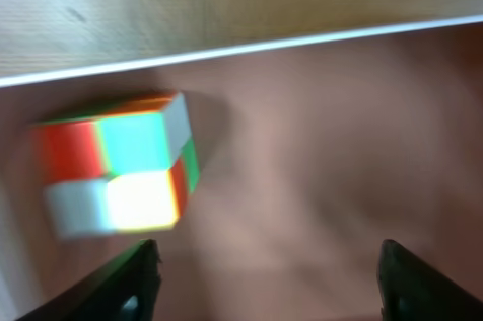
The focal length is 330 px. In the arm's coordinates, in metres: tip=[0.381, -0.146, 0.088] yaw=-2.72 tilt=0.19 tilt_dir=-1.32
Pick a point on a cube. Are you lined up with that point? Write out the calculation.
Cube: pixel (120, 158)
Going straight down, the gripper lands at: (263, 154)
Offset right in the image ≈ -0.058 m
Offset up in the image ≈ 0.015 m
Image right, in the arm's axes = (cos(yaw), sin(yaw)) = (cos(-2.72), sin(-2.72)) = (-0.912, -0.409)
Image up, in the arm's axes = (-sin(yaw), cos(yaw)) = (0.409, -0.912)
Move = offset right × image right + offset up × image up = -0.058 × (-0.912, -0.409) + 0.015 × (0.409, -0.912) = (0.059, 0.010) m
Target = tip + move = (0.381, -0.146) + (0.059, 0.010) = (0.440, -0.136) m
Length of the move = √(0.059² + 0.010²) = 0.060 m
Lined up (within 0.02 m)? 0.060 ≥ 0.02, so no
